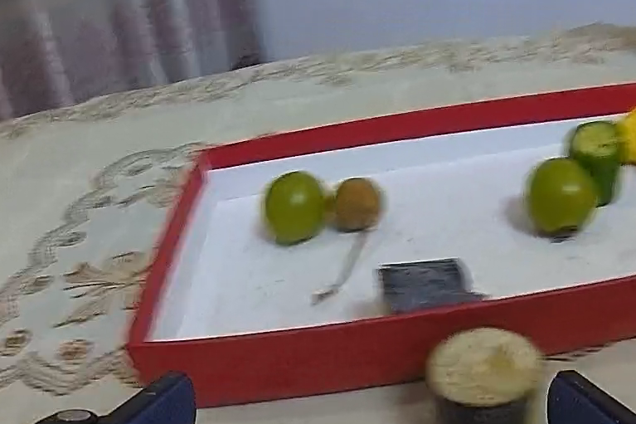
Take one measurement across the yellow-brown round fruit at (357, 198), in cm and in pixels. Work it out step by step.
Physical span ≈ 2.6 cm
Edges: (357, 177), (357, 231)
Span in the image = 231 - 177 = 54 px
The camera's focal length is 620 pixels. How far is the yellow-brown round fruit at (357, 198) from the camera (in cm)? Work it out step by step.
Depth = focal length · physical span / span in the image = 620 · 2.6 / 54 = 29.9 cm
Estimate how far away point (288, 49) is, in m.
1.384
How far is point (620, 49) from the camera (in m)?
0.576
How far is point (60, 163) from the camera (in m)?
0.494
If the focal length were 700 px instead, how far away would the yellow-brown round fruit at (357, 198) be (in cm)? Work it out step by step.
Depth = focal length · physical span / span in the image = 700 · 2.6 / 54 = 33.7 cm
